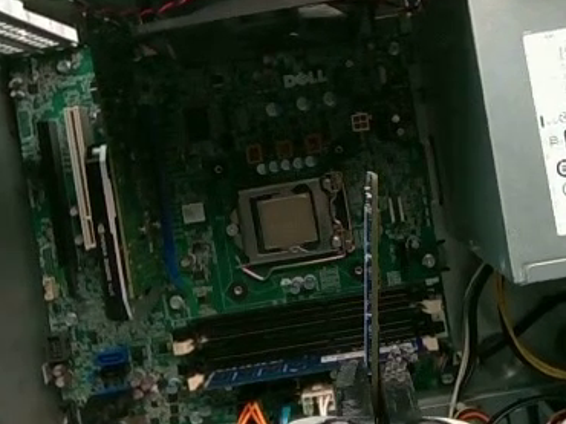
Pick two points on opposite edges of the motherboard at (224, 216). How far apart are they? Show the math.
Real span: about 24.6 cm
Endpoints: (37, 240), (433, 191)
Span in the image = sqrt((433 - 37)^2 + (240 - 191)^2) = 399 px
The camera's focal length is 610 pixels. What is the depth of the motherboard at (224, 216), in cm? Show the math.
Depth = focal length * real span / span in the image = 610 * 24.6 / 399 = 37.6 cm
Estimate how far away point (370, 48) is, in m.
0.370
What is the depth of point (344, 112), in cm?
37.2
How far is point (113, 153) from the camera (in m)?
0.305
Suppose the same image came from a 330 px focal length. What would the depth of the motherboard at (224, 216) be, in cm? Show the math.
Depth = focal length * real span / span in the image = 330 * 24.6 / 399 = 20.3 cm
